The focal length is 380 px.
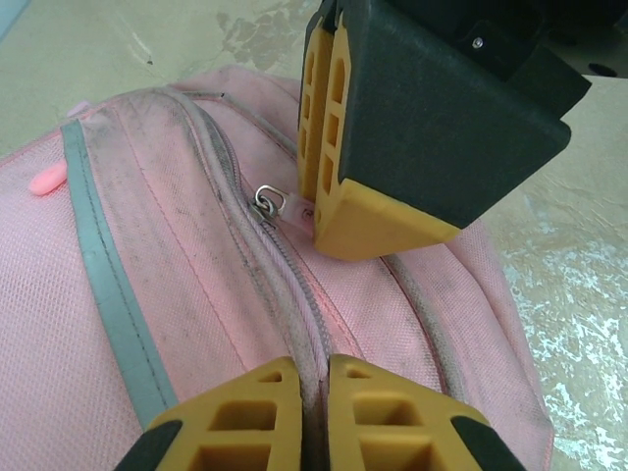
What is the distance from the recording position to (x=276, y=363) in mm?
86

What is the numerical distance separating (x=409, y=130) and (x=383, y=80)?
0.012 metres

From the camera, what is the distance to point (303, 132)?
0.135 meters

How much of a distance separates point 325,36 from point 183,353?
105 mm

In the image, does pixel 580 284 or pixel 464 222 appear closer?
pixel 464 222

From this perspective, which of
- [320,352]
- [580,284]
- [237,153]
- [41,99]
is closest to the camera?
[320,352]

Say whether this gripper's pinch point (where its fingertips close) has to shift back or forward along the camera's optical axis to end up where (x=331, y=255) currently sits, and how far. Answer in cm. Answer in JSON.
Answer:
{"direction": "forward", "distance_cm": 2.6}

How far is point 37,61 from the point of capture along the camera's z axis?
0.444 meters

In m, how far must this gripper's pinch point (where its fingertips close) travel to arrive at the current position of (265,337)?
0.023

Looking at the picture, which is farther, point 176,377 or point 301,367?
point 176,377

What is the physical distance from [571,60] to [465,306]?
0.079 meters

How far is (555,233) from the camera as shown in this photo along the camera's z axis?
0.731 feet

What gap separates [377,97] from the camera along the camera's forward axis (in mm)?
77

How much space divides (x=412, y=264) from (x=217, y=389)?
83 millimetres

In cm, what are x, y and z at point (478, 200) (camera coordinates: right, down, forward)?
(4.2, -0.8, 9.4)

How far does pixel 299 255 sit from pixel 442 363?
2.20 inches

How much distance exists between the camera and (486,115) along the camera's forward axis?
0.082 meters

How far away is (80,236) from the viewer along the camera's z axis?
138 millimetres

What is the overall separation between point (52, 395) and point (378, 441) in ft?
0.351

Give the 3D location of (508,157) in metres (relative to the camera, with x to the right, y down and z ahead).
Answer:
(0.046, -0.018, 0.088)

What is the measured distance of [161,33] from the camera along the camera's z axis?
41.1 cm

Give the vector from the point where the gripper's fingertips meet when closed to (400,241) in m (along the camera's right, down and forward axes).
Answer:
(0.024, -0.032, 0.009)

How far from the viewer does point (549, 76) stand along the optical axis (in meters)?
0.084

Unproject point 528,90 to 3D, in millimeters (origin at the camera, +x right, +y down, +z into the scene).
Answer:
(49, -32, 85)

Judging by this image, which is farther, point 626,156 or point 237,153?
point 626,156

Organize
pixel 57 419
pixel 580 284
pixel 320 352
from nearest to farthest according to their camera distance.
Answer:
pixel 320 352
pixel 57 419
pixel 580 284

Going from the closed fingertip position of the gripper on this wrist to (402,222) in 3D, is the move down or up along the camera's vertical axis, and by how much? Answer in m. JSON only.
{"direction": "up", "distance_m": 0.037}
